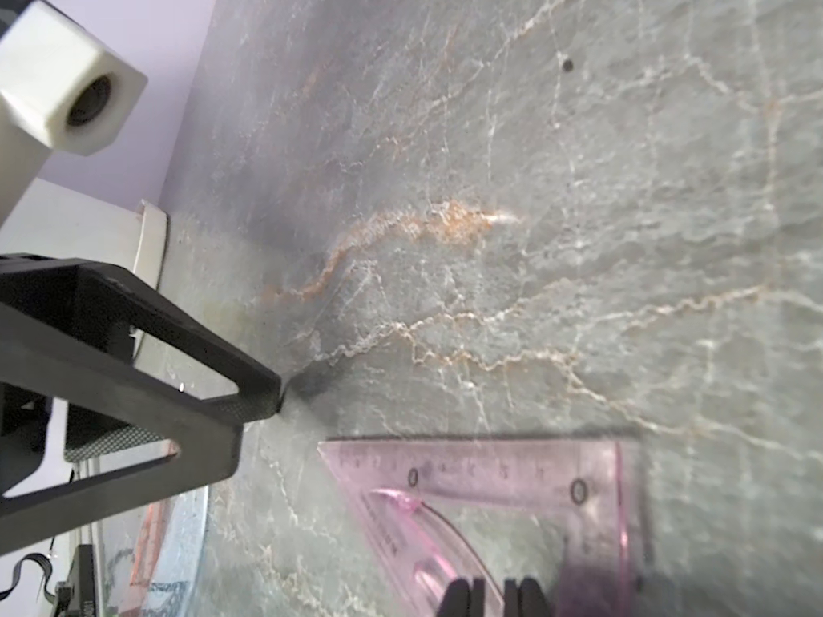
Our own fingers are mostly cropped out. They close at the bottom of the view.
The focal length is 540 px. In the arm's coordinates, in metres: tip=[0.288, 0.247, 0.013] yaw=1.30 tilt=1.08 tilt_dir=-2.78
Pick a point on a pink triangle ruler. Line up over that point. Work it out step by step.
Pink triangle ruler: pixel (512, 498)
Spot straight below the gripper: (532, 607)
Error right in the image ≈ -0.005 m
Error up in the image ≈ 0.018 m
Image right, in the arm's axes = (cos(yaw), sin(yaw)) = (cos(1.30), sin(1.30)) = (0.267, 0.964)
Image up, in the arm's axes = (-sin(yaw), cos(yaw)) = (-0.964, 0.267)
Move = error right * image right + error up * image up = -0.005 * (0.267, 0.964) + 0.018 * (-0.964, 0.267) = (-0.019, 0.000) m
Target = tip + move = (0.288, 0.247) + (-0.019, 0.000) = (0.269, 0.247) m
Length of the move = sqrt((-0.019)^2 + 0.000^2) = 0.019 m
Already lined up (within 0.02 m)? 0.019 < 0.02, so yes
